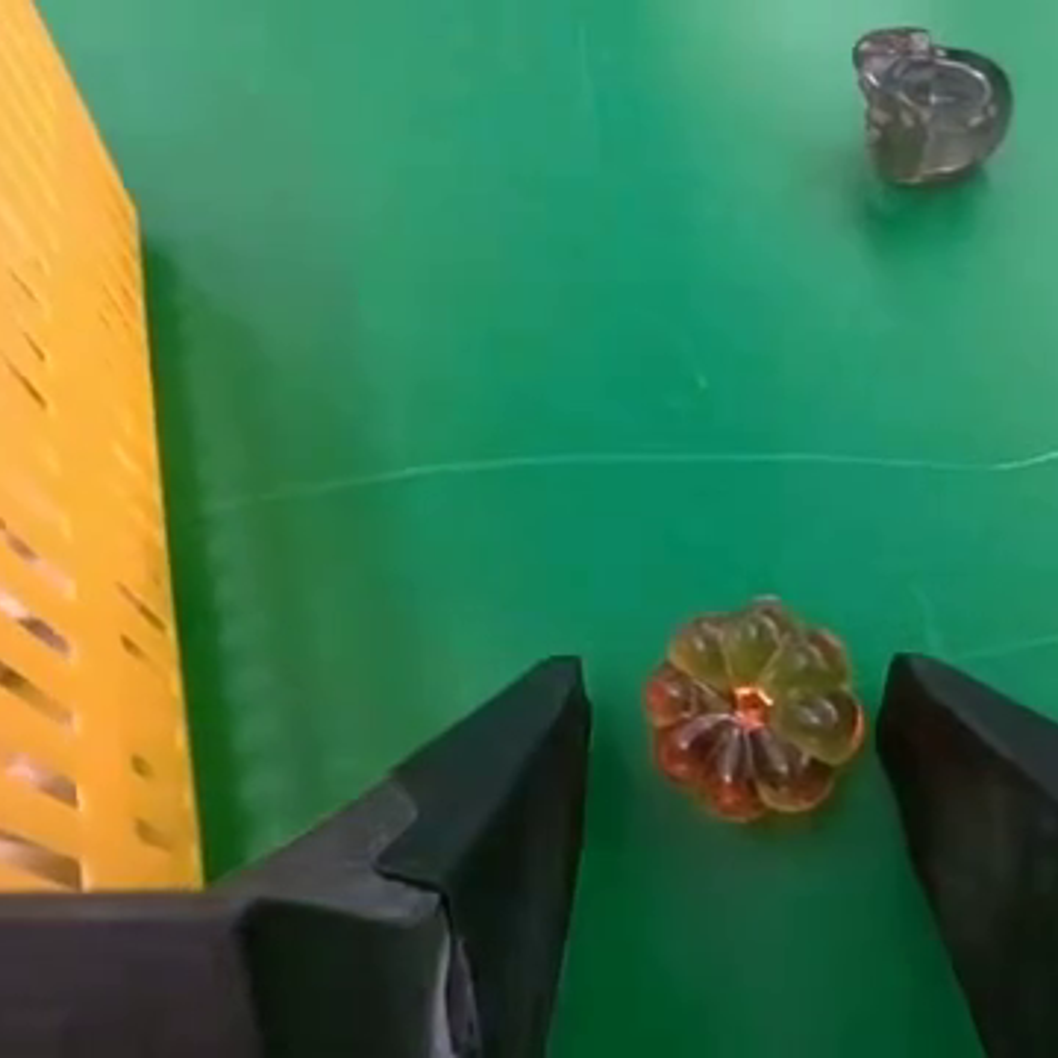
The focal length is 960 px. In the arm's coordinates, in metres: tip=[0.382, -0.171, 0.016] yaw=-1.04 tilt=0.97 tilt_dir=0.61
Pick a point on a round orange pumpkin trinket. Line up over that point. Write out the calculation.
Round orange pumpkin trinket: pixel (750, 709)
Going straight down, the gripper lands at: (738, 703)
Gap right in the image: about 0.002 m
Gap up in the image: about -0.001 m
Image right, in the arm's axes = (cos(yaw), sin(yaw)) = (cos(-1.04), sin(-1.04)) = (0.506, -0.862)
Image up, in the arm's axes = (-sin(yaw), cos(yaw)) = (0.862, 0.506)
Move = gap right * image right + gap up * image up = 0.002 * (0.506, -0.862) + (-0.001) * (0.862, 0.506) = (0.000, -0.002) m
Goal = tip + move = (0.382, -0.171) + (0.000, -0.002) = (0.382, -0.173) m
Length of the move = sqrt(0.000^2 + (-0.002)^2) = 0.002 m
Lined up already (within 0.02 m)? 0.002 < 0.02, so yes
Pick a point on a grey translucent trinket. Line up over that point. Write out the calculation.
Grey translucent trinket: pixel (930, 107)
Going straight down, the gripper lands at: (738, 703)
Gap right in the image: about 0.033 m
Gap up in the image: about 0.082 m
Image right, in the arm's axes = (cos(yaw), sin(yaw)) = (cos(-1.04), sin(-1.04)) = (0.506, -0.862)
Image up, in the arm's axes = (-sin(yaw), cos(yaw)) = (0.862, 0.506)
Move = gap right * image right + gap up * image up = 0.033 * (0.506, -0.862) + 0.082 * (0.862, 0.506) = (0.087, 0.013) m
Goal = tip + move = (0.382, -0.171) + (0.087, 0.013) = (0.469, -0.158) m
Length of the move = sqrt(0.087^2 + 0.013^2) = 0.088 m
Lined up already (within 0.02 m)? 0.088 >= 0.02, so no
